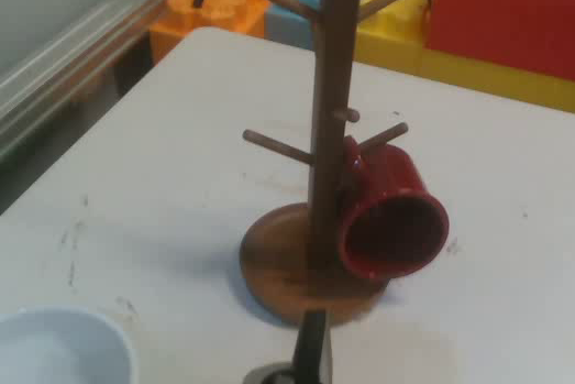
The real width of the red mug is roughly 0.09 metres.
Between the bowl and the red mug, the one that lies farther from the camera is the red mug.
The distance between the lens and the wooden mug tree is 0.62 metres.
